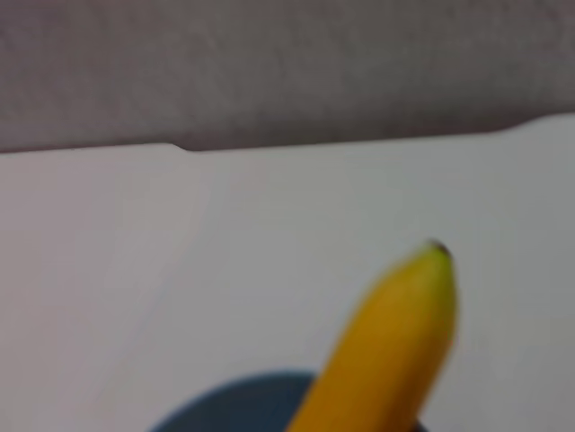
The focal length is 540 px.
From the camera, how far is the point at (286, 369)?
333 millimetres.

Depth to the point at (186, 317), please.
386 millimetres.

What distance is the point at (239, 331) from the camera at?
365 millimetres.

